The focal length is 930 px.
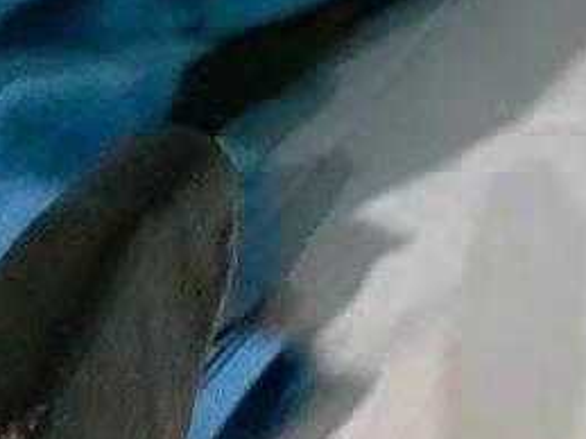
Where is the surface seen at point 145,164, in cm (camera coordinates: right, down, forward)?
(-1.3, -0.5, 8.9)

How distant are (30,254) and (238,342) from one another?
9.9 cm

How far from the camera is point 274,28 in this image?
28.9cm

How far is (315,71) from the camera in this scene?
0.300m

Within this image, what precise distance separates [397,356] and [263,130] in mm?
115

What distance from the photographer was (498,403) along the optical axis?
155mm

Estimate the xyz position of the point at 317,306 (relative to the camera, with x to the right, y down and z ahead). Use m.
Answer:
(0.006, 0.018, 0.197)

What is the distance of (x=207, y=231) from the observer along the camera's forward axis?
97 millimetres

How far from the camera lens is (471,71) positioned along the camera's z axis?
0.865ft

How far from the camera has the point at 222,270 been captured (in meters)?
0.105

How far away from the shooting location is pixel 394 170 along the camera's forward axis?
9.15 inches

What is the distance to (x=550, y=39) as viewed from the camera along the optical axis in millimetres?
263

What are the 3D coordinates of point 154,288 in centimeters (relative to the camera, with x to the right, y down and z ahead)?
(-1.1, 0.6, 8.2)

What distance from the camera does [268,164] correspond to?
25.3cm

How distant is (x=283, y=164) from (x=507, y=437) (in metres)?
0.123

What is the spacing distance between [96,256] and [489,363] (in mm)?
104
